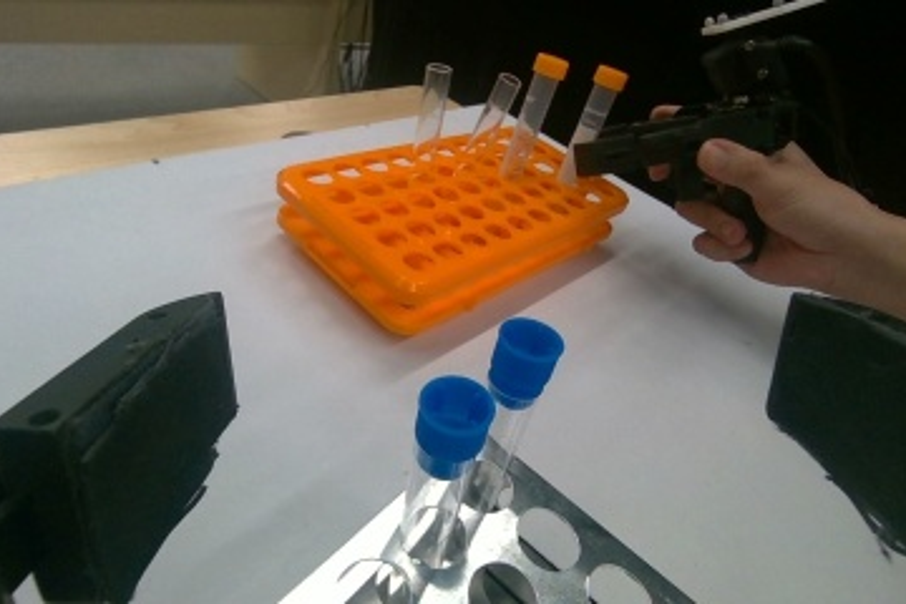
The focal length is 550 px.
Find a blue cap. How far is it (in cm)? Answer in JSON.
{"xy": [529, 346], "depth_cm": 13.5}
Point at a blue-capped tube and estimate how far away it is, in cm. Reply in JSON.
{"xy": [456, 406], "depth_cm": 11.8}
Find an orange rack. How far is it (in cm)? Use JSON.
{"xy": [426, 232], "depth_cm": 31.6}
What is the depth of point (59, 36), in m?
1.309
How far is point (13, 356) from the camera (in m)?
0.237
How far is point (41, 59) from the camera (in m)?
1.830
